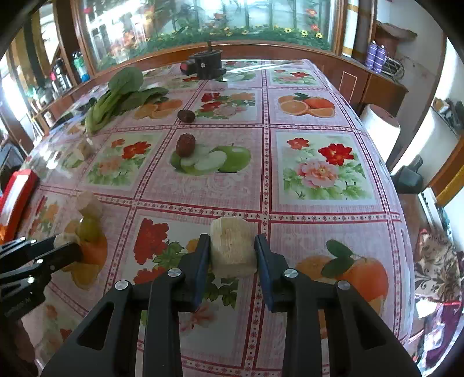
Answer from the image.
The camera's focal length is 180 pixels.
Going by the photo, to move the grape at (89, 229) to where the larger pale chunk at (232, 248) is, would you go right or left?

right

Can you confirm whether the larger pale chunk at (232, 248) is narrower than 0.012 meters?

nope

